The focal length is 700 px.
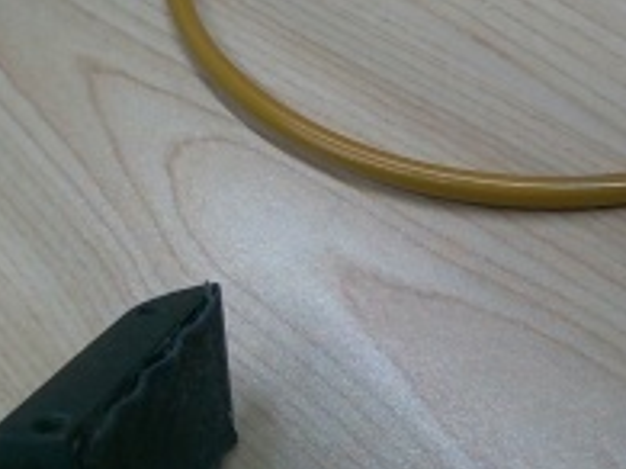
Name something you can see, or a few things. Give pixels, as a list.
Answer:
- base ring [534, 187]

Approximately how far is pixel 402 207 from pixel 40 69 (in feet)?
0.250

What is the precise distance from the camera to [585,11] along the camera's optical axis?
0.437 feet

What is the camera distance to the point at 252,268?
0.114m

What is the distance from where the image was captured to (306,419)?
9.9 centimetres

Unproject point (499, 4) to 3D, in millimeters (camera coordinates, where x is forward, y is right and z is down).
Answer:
(138, 37, -46)

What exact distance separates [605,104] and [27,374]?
0.343 ft

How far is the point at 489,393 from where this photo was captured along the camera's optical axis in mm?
96

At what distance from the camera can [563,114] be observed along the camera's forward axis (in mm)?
121

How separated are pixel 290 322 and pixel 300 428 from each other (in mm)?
17

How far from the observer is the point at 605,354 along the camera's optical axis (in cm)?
9.6

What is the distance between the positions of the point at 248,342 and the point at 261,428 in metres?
0.014

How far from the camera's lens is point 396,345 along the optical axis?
0.335 feet

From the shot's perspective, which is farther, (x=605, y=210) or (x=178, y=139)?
(x=178, y=139)

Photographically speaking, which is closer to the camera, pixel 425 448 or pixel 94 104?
pixel 425 448

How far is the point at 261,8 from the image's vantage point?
0.477ft

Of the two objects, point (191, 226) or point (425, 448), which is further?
point (191, 226)

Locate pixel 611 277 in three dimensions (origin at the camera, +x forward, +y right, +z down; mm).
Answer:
(102, 46, 7)
